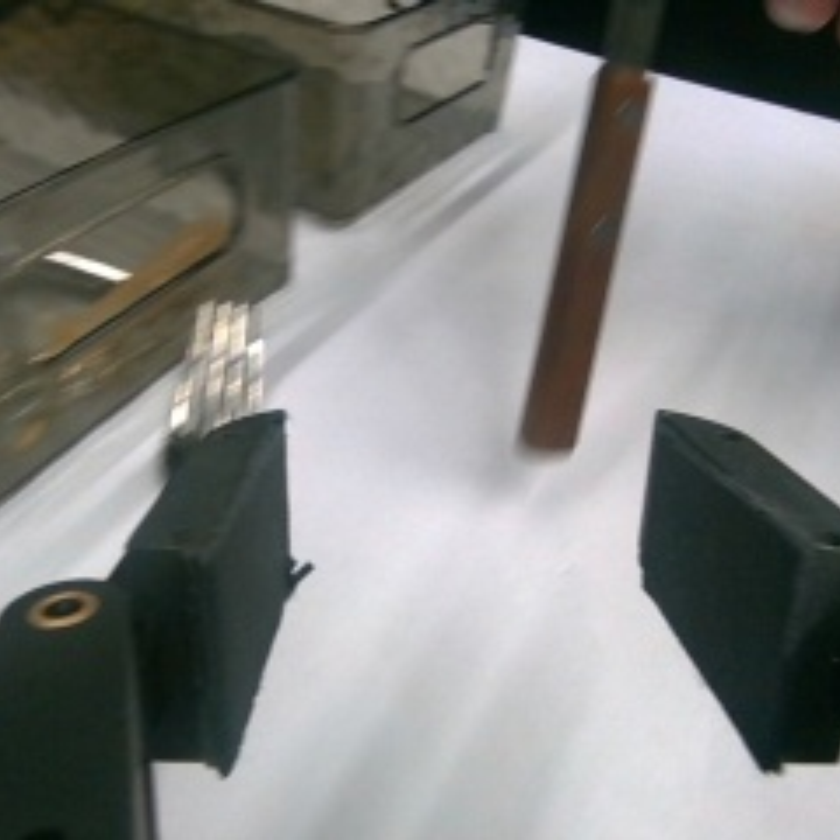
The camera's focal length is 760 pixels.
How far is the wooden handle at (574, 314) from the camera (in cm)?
19.0
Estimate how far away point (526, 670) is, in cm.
18.4
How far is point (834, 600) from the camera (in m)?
0.070
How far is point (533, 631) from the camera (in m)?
0.192
